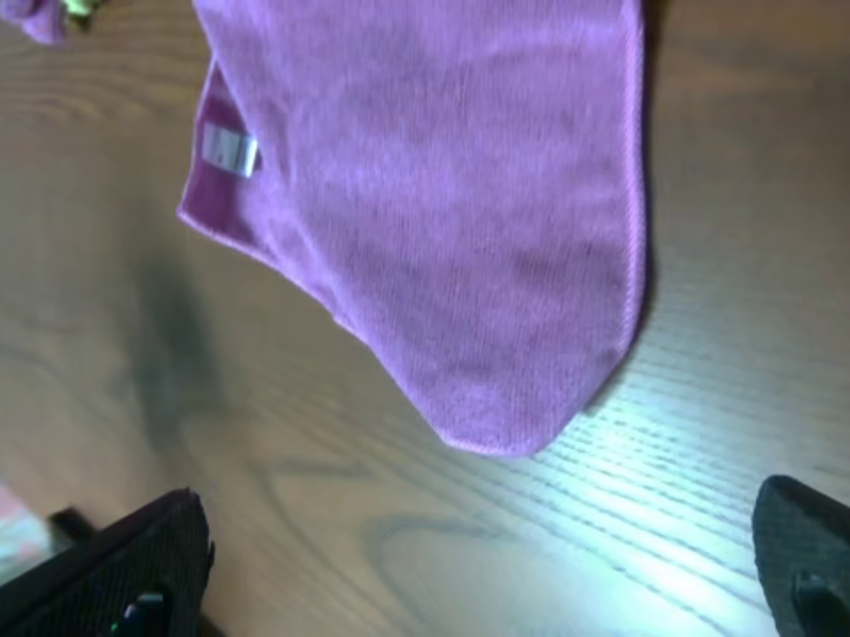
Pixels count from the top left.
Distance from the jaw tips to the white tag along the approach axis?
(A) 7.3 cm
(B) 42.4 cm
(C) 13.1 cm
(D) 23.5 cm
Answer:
(D)
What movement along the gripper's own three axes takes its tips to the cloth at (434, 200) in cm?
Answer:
Left by 1.4 cm, up by 1.9 cm, forward by 14.9 cm.
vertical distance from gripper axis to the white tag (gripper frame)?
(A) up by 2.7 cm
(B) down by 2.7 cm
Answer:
(A)
